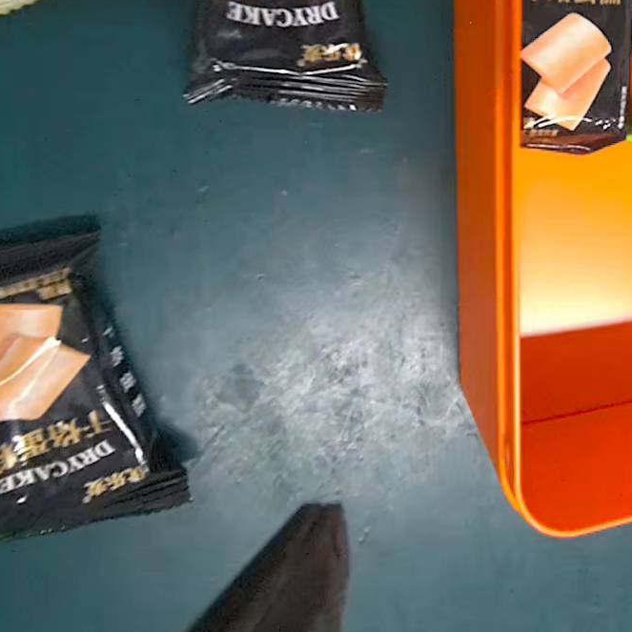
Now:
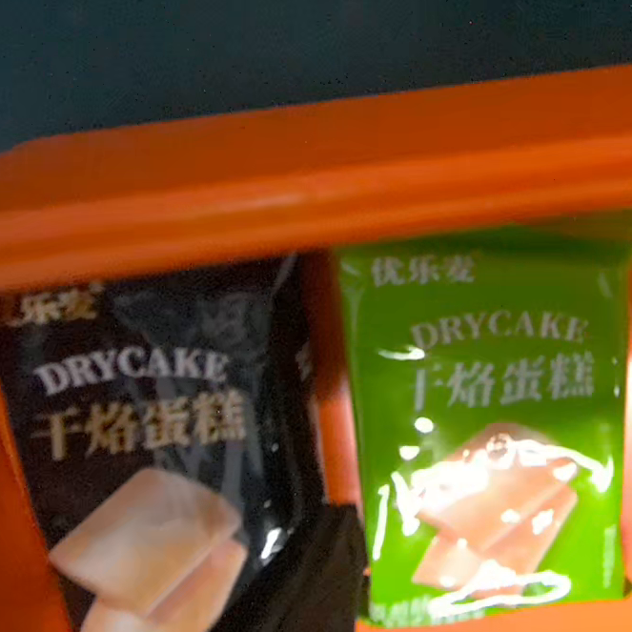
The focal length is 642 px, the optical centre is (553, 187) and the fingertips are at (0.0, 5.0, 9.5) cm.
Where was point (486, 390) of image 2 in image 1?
out of view
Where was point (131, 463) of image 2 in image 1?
[566, 9]
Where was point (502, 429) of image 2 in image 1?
out of view
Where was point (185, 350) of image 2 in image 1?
out of view
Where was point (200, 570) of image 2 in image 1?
[588, 73]
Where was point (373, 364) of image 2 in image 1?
out of view
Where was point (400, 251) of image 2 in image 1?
out of view
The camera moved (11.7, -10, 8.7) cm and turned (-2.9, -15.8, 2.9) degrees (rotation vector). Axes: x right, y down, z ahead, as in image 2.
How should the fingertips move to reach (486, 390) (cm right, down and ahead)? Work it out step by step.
In image 1: out of view, so can't triangulate
Estimated depth: about 10.0 cm
Right of the camera: about -1.0 cm
Down from the camera: about 2.9 cm
From the fingertips = (right, down, depth) - fingertips = (-1.0, 2.9, 10.0) - (0.0, 5.0, 9.5) = (-1.0, -2.1, 0.5) cm
Between the fingers? maybe
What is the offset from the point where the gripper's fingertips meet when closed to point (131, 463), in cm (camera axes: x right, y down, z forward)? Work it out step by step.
In image 1: (566, 9)
Lens distortion: small
Without the rotation = (566, 9) rotated by (2.9, 15.8, -2.9) degrees = (740, -40)
Shift in x = 740 - 131 = 609 px
Pixels from centre = 740 - 553 = 187 px
Depth = (focal length * move right - pixels from centre * move ahead) / shift = (642 * 11.7 - 187 * 8.7) / 609 = (7511.4 - 1626.9) / 609 = 5884.5 / 609 = 9.7 cm
Right of the camera: about -6.4 cm
Down from the camera: about 3.9 cm
From the fingertips = (right, down, depth) - fingertips = (-6.4, 3.9, 9.7) - (0.0, 5.0, 9.5) = (-6.4, -1.1, 0.2) cm
Between the fingers? no
